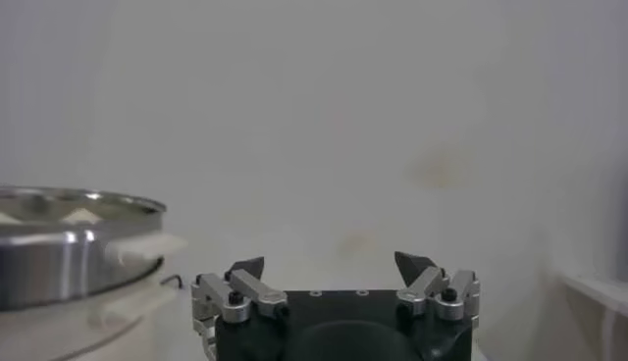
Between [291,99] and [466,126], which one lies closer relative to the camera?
[466,126]

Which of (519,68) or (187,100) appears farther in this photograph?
(187,100)

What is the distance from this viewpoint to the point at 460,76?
2.062ft

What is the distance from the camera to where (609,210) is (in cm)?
59.7

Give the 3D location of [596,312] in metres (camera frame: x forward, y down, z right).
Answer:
(0.591, 0.232, 0.516)

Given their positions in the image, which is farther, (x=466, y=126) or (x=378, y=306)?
(x=466, y=126)

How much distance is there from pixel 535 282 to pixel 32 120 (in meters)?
1.194

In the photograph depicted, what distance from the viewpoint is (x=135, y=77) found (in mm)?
768

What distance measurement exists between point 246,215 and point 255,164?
0.112m

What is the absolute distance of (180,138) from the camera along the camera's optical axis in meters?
0.740

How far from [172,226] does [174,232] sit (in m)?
0.014

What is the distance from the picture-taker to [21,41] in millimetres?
820

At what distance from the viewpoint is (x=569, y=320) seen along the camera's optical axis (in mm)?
606

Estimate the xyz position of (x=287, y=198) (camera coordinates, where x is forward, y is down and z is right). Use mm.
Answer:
(688, 26, -61)

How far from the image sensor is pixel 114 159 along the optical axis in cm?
75.9

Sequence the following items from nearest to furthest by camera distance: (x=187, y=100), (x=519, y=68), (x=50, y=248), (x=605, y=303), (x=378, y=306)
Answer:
1. (x=378, y=306)
2. (x=50, y=248)
3. (x=605, y=303)
4. (x=519, y=68)
5. (x=187, y=100)

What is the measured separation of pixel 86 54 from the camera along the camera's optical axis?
79.1 cm

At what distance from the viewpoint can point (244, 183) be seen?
0.707 meters

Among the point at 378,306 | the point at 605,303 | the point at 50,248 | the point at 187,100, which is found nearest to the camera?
the point at 378,306

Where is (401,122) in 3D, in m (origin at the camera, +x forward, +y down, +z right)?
(0.645, -0.128, 0.170)

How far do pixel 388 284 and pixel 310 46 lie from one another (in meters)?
0.527

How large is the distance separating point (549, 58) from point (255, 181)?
62.8 cm

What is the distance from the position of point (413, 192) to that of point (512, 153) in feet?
0.657
